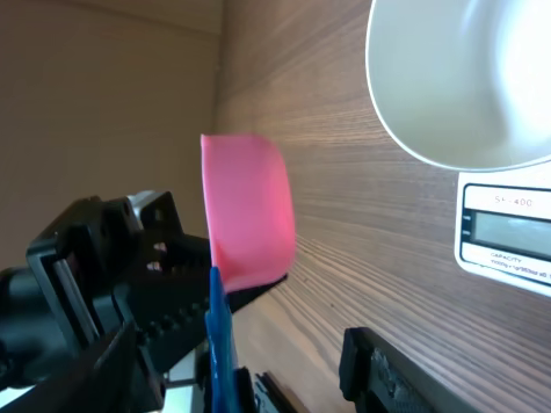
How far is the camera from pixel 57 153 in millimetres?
753

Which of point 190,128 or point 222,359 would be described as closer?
point 222,359

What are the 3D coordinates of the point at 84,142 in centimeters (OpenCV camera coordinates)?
(-41.0, -13.8, 77.0)

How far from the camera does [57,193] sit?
0.762 metres

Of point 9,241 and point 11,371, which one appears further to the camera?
point 9,241

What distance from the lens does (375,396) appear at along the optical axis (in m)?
0.082

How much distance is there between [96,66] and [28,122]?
18.2 centimetres

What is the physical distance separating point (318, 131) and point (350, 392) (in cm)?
41.0

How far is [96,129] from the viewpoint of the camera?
778 mm

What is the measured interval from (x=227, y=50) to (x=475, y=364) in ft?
2.448

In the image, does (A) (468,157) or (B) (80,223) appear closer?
(B) (80,223)

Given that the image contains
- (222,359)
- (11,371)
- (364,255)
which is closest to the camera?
(222,359)

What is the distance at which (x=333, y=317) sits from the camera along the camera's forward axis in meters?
0.438

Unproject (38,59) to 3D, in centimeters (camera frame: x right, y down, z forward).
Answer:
(-48.4, -30.0, 72.4)

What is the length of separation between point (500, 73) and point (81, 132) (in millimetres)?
768

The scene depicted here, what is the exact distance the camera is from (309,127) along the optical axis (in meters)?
0.499

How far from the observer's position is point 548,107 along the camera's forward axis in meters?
0.209

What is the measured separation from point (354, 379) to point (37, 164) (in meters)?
0.838

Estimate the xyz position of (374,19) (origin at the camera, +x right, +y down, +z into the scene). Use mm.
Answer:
(60, -115, 236)

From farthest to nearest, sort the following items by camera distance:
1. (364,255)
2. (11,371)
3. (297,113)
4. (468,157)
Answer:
(297,113) → (364,255) → (468,157) → (11,371)

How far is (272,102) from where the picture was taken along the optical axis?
60.5cm

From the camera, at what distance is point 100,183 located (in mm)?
792

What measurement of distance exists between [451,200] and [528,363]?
12.0 cm
